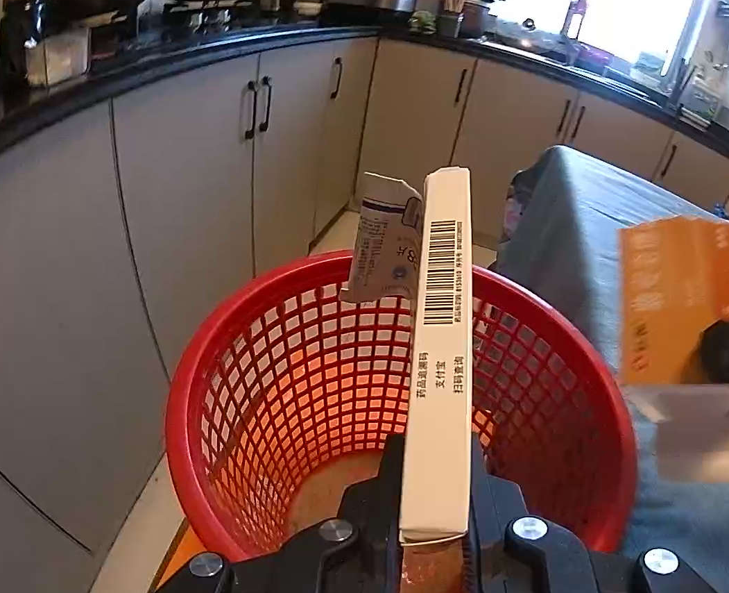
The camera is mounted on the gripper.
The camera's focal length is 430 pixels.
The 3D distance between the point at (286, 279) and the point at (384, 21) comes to 143.1 centimeters.
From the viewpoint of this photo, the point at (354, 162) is 158.4 centimeters away.
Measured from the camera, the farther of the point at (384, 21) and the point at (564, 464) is the point at (384, 21).
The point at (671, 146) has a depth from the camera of 114.8 centimeters.
